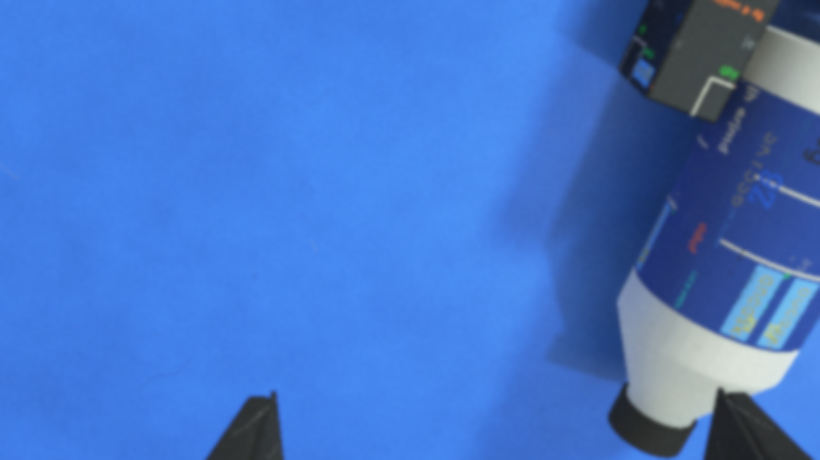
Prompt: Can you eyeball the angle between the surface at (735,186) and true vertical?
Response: about 38°

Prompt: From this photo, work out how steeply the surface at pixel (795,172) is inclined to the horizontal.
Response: about 27°

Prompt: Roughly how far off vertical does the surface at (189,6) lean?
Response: about 90°

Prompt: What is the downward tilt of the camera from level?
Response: about 67°

